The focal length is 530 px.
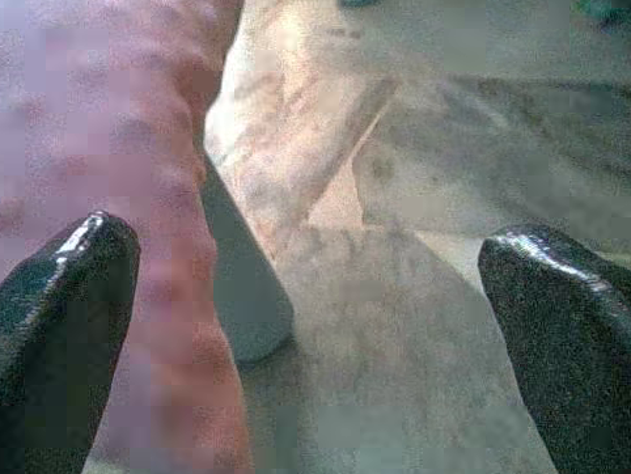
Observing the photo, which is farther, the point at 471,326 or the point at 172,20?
the point at 471,326

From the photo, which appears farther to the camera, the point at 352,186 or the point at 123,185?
the point at 352,186

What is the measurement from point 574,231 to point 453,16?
0.483m

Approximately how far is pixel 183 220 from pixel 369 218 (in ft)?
1.704

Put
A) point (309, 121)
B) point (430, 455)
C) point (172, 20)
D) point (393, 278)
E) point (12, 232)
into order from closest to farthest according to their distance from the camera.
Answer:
point (12, 232)
point (172, 20)
point (430, 455)
point (393, 278)
point (309, 121)

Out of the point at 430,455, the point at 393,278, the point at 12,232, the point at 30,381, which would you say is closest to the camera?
the point at 30,381

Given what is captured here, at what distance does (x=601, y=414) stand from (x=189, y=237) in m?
0.105

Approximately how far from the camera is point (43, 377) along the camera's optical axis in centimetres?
6.3

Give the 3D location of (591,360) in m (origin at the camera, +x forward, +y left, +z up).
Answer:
(0.074, -0.036, -0.016)

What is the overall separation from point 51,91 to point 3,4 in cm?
5.6

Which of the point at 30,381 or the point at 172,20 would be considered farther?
the point at 172,20

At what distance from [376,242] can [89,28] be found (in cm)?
48.8

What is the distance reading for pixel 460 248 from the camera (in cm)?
60.5

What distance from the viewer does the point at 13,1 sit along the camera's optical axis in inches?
7.02

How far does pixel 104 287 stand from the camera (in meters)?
0.082

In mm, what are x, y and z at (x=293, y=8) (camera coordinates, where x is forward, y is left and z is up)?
(1015, 43, 444)

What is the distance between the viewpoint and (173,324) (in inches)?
5.03

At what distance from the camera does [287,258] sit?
0.631 m

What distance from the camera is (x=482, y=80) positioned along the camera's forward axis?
79.2 cm

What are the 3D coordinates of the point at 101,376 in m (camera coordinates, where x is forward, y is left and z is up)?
(0.084, 0.035, -0.023)

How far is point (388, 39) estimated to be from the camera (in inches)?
34.68

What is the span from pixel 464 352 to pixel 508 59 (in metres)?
0.501

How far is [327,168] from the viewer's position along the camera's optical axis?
72.3cm
